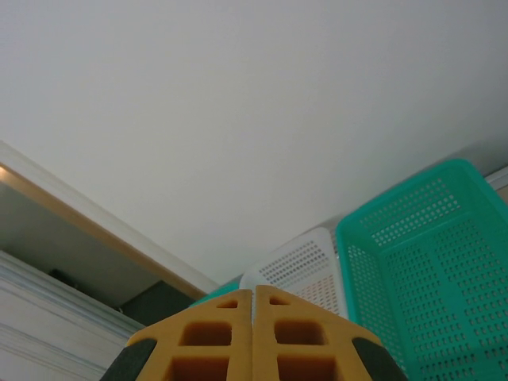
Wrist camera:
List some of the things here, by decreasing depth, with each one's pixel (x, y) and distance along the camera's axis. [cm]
- white plastic basket: [306, 267]; 72.8 cm
- green plastic basket: [424, 263]; 56.6 cm

